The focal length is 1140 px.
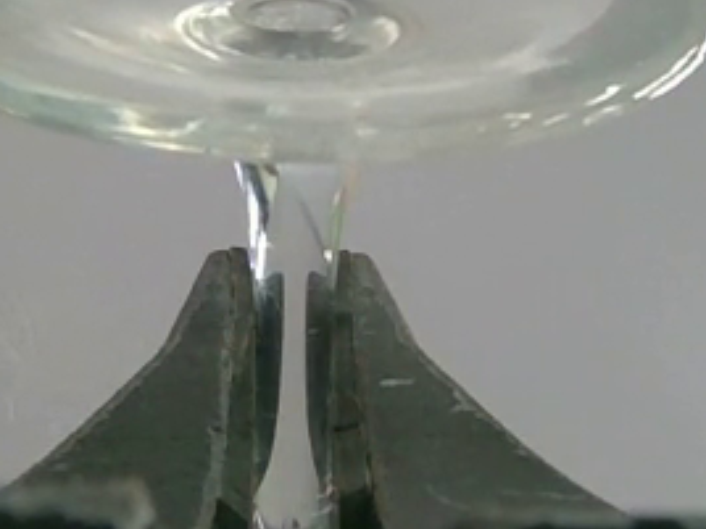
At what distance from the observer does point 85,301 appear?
0.844 m

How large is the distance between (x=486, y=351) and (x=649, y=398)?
0.117 metres

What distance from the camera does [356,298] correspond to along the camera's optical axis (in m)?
0.126

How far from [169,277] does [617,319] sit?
32.7 centimetres

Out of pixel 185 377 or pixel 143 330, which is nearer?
pixel 185 377

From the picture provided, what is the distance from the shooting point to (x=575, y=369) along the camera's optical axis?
32.33 inches

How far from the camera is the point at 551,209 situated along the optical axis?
85.6 centimetres

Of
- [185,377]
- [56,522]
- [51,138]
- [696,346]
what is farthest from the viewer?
[51,138]

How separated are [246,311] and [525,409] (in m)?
0.712

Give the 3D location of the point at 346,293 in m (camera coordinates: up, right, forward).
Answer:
(-0.003, -0.001, 0.127)

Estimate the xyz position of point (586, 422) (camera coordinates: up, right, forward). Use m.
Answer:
(-0.108, 0.161, 0.810)

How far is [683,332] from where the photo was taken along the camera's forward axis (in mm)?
828

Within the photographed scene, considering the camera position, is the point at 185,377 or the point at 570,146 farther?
the point at 570,146

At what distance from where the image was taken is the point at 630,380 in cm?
81.8

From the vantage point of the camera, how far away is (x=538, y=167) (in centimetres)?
86.7

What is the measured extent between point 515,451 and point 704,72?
33.89 inches

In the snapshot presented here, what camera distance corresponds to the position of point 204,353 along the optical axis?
108 millimetres

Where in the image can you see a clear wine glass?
[298, 9]
